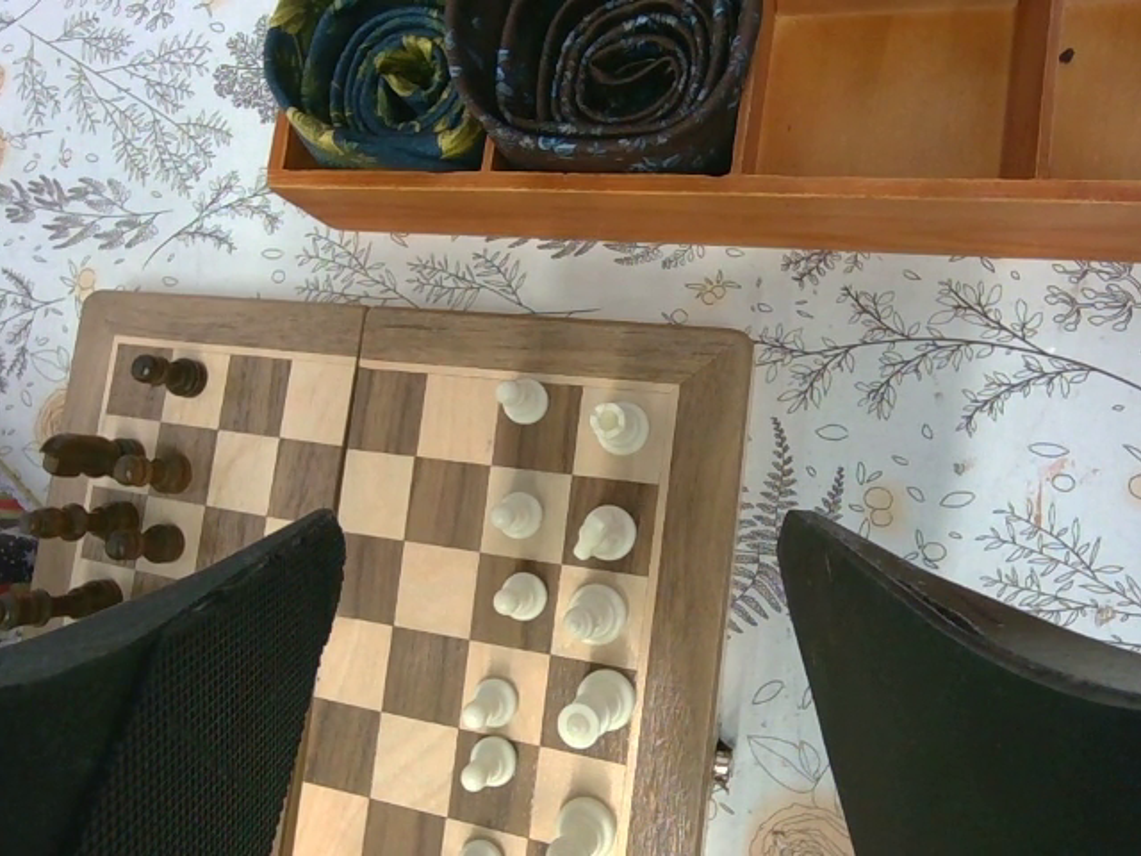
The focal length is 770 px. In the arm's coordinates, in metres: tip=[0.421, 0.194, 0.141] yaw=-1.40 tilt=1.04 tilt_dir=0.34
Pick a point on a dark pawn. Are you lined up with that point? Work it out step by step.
Dark pawn: at (179, 375)
Where the gripper would land, going straight down: (661, 535)
Gap right in the image ≈ -0.190 m
Gap up in the image ≈ 0.064 m
Image right, in the arm's axes = (cos(yaw), sin(yaw)) = (cos(-1.40), sin(-1.40)) = (0.170, -0.985)
Image up, in the arm's axes = (-sin(yaw), cos(yaw)) = (0.985, 0.170)
Move = gap right × image right + gap up × image up = -0.190 × (0.170, -0.985) + 0.064 × (0.985, 0.170) = (0.031, 0.198) m
New position = tip + move = (0.421, 0.194) + (0.031, 0.198) = (0.452, 0.392) m
Distance to move = √(0.031² + 0.198²) = 0.200 m
Lined up (within 0.02 m)? 0.200 ≥ 0.02, so no
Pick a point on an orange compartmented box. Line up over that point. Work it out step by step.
Orange compartmented box: at (1129, 81)
Where the gripper would land, going straight down: (661, 535)
Gap right in the image ≈ 0.153 m
Gap up in the image ≈ 0.146 m
Image right, in the arm's axes = (cos(yaw), sin(yaw)) = (cos(-1.40), sin(-1.40)) = (0.170, -0.985)
Image up, in the arm's axes = (-sin(yaw), cos(yaw)) = (0.985, 0.170)
Move = gap right × image right + gap up × image up = 0.153 × (0.170, -0.985) + 0.146 × (0.985, 0.170) = (0.170, -0.126) m
New position = tip + move = (0.421, 0.194) + (0.170, -0.126) = (0.591, 0.068) m
Distance to move = √(0.170² + (-0.126)²) = 0.212 m
Lined up before the move (within 0.02 m)? 0.212 ≥ 0.02, so no
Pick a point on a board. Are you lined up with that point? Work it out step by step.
Board: at (362, 428)
Where the gripper would land, going straight down: (661, 535)
Gap right in the image ≈ -0.111 m
Gap up in the image ≈ 0.040 m
Image right, in the arm's axes = (cos(yaw), sin(yaw)) = (cos(-1.40), sin(-1.40)) = (0.170, -0.985)
Image up, in the arm's axes = (-sin(yaw), cos(yaw)) = (0.985, 0.170)
Move = gap right × image right + gap up × image up = -0.111 × (0.170, -0.985) + 0.040 × (0.985, 0.170) = (0.021, 0.116) m
New position = tip + move = (0.421, 0.194) + (0.021, 0.116) = (0.442, 0.310) m
Distance to move = √(0.021² + 0.116²) = 0.118 m
Lined up (within 0.02 m)? 0.118 ≥ 0.02, so no
